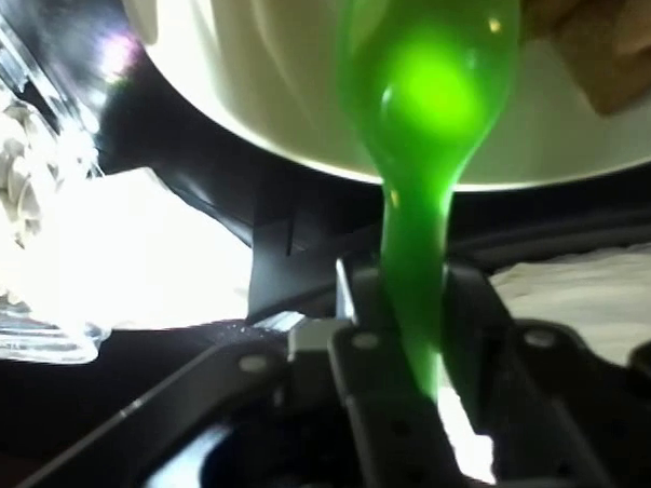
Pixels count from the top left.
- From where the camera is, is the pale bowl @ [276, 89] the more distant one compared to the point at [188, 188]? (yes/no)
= No.
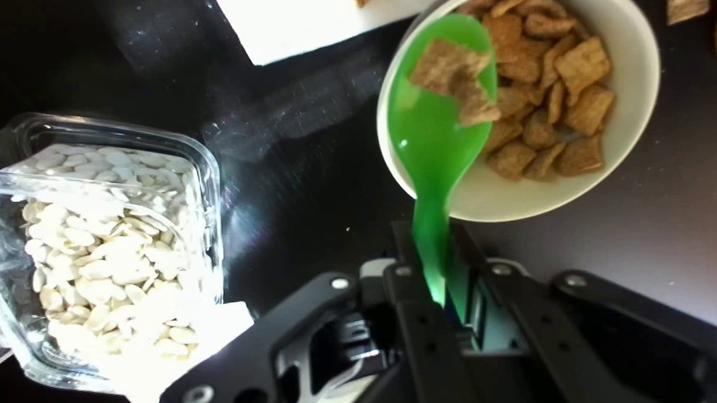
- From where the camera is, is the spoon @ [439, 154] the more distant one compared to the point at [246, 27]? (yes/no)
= No.
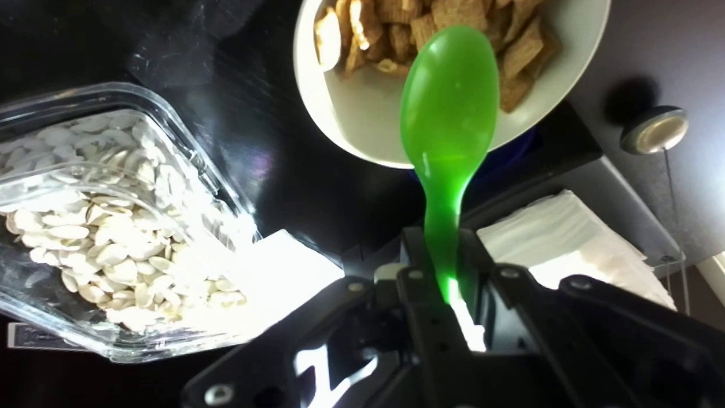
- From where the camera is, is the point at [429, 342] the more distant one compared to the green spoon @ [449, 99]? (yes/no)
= No.
